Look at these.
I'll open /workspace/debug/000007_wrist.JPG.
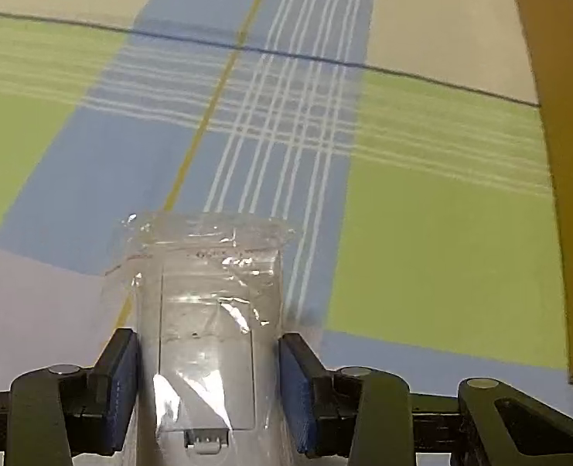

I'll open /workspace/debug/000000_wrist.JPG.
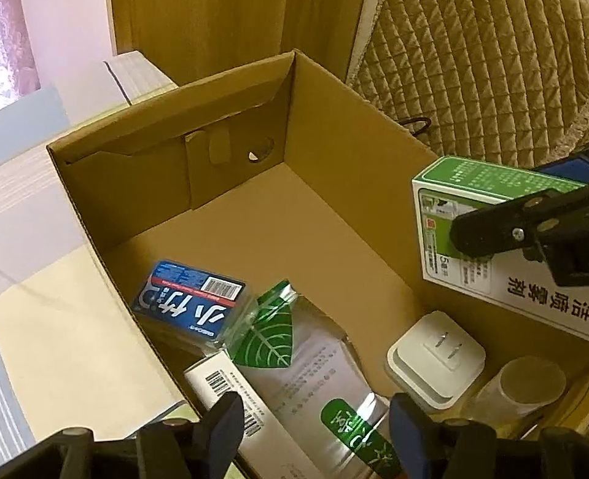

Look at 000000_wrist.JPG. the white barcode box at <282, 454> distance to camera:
18.6 centimeters
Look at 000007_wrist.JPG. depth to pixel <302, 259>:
23.8 centimeters
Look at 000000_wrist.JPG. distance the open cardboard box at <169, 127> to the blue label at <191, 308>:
13.2 centimeters
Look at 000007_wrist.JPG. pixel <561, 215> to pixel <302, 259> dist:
13.1 centimeters
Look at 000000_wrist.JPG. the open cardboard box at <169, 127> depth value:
32.1 centimeters
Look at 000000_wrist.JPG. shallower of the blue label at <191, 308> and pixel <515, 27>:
The blue label at <191, 308>
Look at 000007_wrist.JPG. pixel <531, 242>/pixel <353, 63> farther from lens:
Pixel <353, 63>
